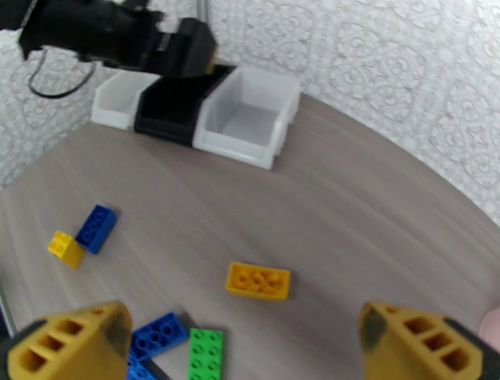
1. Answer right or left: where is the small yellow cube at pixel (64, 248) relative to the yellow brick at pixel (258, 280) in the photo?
left
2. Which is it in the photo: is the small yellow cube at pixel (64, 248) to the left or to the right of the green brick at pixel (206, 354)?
left
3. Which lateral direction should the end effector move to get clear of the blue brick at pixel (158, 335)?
right
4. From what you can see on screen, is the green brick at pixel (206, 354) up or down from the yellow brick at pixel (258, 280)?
down
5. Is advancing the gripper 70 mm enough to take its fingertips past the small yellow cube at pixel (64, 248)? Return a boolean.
false
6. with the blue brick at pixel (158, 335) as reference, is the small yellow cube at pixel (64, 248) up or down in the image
up
